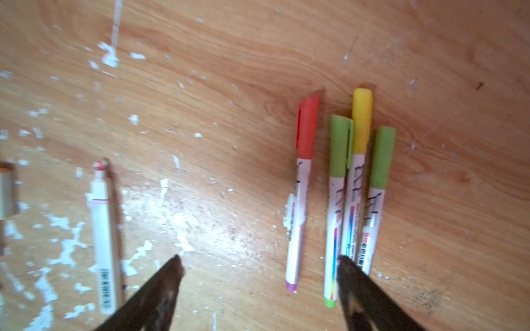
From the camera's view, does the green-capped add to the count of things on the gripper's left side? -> No.
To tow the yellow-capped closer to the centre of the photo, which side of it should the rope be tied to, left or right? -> Left.
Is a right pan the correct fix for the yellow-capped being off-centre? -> Yes.
